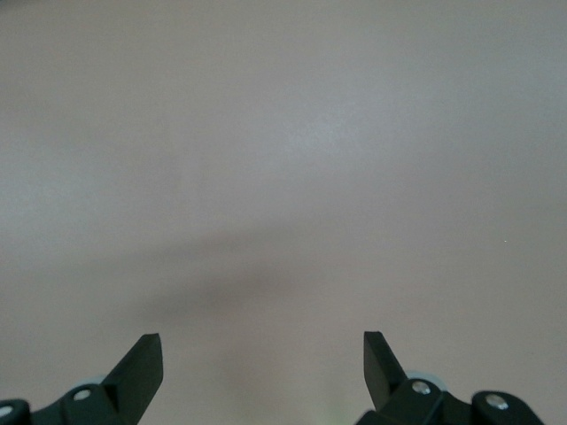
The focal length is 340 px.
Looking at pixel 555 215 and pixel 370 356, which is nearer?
pixel 370 356

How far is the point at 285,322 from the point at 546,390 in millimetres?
517

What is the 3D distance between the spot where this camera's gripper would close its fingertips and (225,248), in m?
0.500

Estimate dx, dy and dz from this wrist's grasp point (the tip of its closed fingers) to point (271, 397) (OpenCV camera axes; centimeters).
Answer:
(-1.7, 29.8, 50.1)

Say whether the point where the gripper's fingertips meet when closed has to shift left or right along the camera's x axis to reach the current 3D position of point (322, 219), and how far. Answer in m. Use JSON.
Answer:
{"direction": "right", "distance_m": 0.081}

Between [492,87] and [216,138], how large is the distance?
50.8 cm

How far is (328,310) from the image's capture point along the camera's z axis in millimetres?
659

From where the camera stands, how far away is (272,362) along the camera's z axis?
0.663 metres

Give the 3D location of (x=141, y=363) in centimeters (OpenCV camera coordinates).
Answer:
(-5.6, 5.8, 13.1)

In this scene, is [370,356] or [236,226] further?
[236,226]

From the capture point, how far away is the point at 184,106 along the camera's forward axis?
2.052 feet

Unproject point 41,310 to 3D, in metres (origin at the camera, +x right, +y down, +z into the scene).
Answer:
(-0.470, 0.186, 0.653)

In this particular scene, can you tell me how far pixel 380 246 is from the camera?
25.08 inches

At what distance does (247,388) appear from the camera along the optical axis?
26.03 inches

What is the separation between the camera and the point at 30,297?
0.651m

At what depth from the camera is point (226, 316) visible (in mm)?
653

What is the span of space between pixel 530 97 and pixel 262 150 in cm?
49.1

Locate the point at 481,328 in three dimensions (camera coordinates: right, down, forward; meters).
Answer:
(0.372, 0.217, 0.646)

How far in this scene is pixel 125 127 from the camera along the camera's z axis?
2.054 ft

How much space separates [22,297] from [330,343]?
59.6 cm

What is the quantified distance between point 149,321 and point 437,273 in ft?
1.816

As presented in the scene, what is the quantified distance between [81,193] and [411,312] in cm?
66.1

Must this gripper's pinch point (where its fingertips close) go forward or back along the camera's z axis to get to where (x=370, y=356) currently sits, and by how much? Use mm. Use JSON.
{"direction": "back", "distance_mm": 28}

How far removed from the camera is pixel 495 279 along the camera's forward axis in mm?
636

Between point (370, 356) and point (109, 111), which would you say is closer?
point (370, 356)
